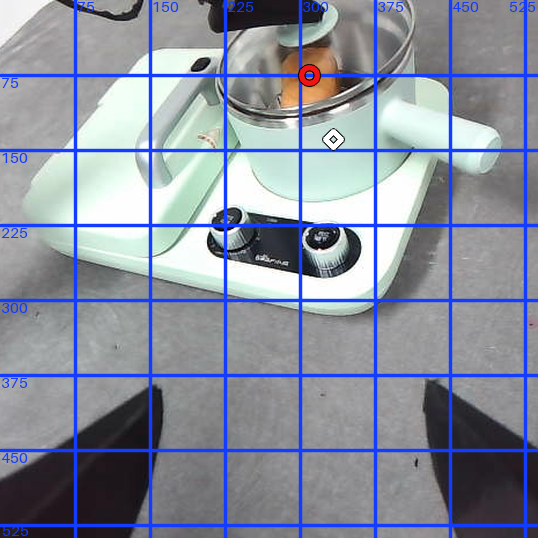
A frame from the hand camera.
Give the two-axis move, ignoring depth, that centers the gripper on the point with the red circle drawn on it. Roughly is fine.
1 centimetre to the right / 7 centimetres up

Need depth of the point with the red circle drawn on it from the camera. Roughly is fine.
40 centimetres

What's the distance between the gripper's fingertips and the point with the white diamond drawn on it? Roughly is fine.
29 centimetres

